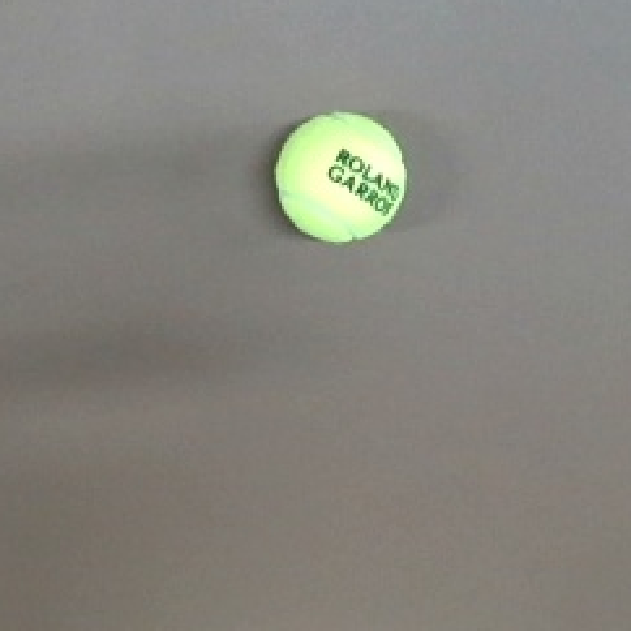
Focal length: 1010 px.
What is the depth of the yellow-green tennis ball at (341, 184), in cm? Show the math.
Actual span ≈ 6.6 cm
Edges: (341, 113), (341, 241)
Span in pixels = 241 − 113 = 128 px
Depth = focal length × actual span ÷ span in pixels = 1010 × 6.6 ÷ 128 = 52.1 cm
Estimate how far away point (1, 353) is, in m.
0.606
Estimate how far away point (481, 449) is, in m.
0.627
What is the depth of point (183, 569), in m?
0.655
